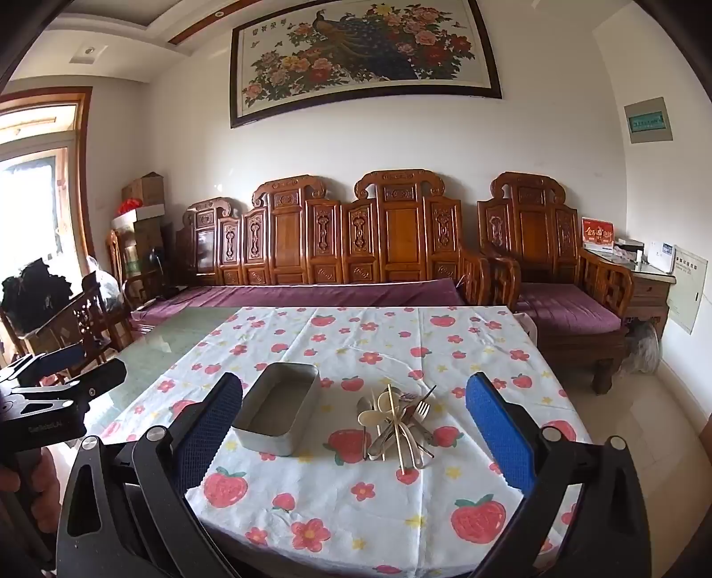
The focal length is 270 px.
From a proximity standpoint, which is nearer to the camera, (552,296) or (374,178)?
(552,296)

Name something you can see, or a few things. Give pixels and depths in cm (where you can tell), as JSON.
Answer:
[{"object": "glass-topped table", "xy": [178, 338]}, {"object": "grey metal tin", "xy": [278, 409], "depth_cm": 50.8}, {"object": "flowered tablecloth", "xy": [338, 494], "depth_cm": 32.8}]

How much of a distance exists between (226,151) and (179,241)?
2.637ft

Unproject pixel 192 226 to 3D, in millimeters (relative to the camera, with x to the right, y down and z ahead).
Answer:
(-1261, -576, 1813)

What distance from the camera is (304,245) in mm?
1643

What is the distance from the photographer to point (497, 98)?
1.16 meters

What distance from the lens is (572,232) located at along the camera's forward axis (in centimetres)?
124.5

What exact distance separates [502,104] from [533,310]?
125.9 cm

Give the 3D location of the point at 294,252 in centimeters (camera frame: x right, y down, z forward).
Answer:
(-37.4, -29.7, 166.2)

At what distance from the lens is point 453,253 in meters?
1.46

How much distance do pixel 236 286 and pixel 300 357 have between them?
4.037ft

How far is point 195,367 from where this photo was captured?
0.66 metres

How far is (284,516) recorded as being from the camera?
0.29m

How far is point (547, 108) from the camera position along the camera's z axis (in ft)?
3.55

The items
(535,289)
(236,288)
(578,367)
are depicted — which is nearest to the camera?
(578,367)

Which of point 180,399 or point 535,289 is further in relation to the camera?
point 535,289

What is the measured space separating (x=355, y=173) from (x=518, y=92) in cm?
122.4

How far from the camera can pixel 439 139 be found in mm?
1354
